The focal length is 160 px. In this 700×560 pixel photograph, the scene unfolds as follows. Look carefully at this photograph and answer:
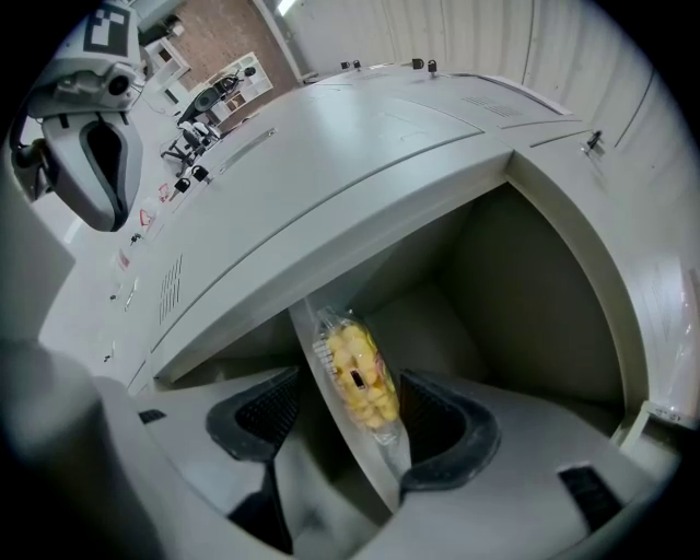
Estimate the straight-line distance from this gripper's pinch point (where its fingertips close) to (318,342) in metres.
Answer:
0.023

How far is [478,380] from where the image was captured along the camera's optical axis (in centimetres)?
33.2

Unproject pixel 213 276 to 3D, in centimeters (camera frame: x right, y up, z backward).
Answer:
(-10.6, 0.6, -10.7)

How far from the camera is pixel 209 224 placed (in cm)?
13.5

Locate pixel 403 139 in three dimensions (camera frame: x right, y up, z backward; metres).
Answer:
(0.040, 0.110, -0.099)

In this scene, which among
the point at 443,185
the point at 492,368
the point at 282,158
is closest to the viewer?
the point at 443,185

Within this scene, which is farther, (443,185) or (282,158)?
(282,158)

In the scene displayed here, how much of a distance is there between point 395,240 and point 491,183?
0.306 ft

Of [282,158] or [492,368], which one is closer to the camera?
[282,158]

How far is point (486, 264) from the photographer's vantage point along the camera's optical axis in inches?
7.39

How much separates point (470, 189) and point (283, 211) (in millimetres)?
132

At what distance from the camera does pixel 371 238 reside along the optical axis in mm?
95

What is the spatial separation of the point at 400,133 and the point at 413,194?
0.237ft

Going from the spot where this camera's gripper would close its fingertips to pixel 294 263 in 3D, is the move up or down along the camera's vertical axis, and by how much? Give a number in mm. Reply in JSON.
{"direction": "up", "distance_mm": 65}

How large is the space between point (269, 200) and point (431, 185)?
114mm

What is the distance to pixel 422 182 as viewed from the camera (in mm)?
83

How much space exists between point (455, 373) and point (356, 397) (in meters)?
0.412

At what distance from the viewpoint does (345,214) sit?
3.49 inches

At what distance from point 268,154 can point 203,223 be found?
4.12 inches

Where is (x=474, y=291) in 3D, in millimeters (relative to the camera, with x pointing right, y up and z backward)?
(224, -14, -258)

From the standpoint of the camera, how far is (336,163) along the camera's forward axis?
10.6 centimetres

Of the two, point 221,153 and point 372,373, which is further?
point 221,153

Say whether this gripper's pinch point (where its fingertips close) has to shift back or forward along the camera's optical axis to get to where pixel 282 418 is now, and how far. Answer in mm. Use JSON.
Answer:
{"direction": "back", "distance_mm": 40}

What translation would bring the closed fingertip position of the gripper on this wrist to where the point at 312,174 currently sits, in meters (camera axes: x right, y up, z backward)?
(-0.021, 0.135, -0.002)

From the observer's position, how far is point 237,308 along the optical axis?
9.5 cm

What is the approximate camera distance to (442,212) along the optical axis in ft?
0.324

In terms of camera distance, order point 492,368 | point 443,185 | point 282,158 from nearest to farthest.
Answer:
point 443,185 < point 282,158 < point 492,368
